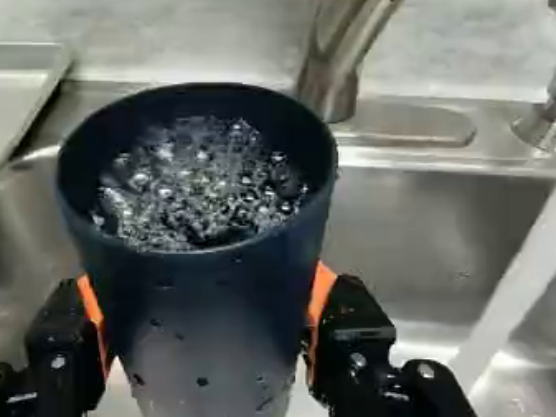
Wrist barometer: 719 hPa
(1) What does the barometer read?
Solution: 719 hPa
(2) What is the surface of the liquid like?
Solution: It is covered in clear, shiny bubbles of various sizes.
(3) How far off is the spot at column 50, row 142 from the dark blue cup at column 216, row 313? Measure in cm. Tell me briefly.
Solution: Around 28.5 cm.
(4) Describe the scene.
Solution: A gripper with black and orange fingers holds a dark cup over a stainless steel sink. The cup contains bubbly liquid, and its outside is wet with drops. Behind it are the base of a metal faucet and a pale grey wall or backsplash.
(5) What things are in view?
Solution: A dark cup of bubbly liquid, two gripper fingers, a metal sink and a faucet base are in view.
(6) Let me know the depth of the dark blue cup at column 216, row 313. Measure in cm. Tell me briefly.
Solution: Estimated at 8.7 cm.
